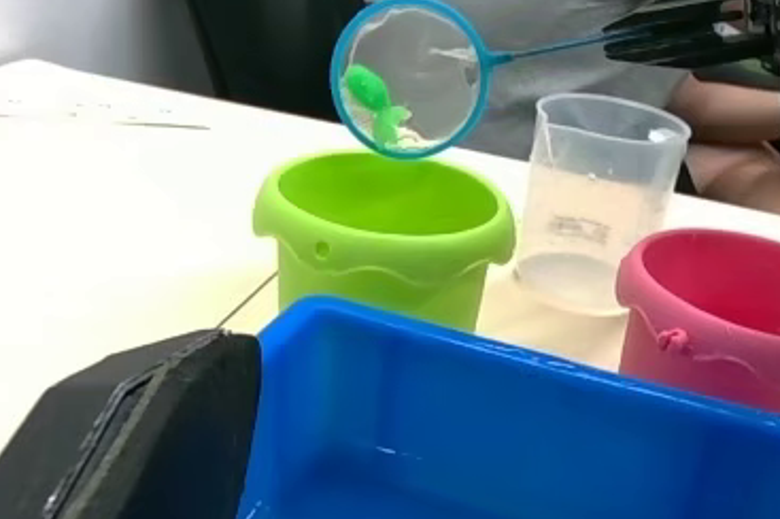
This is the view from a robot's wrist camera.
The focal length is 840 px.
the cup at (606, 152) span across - 0.087 m.
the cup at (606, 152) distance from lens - 0.482 m.
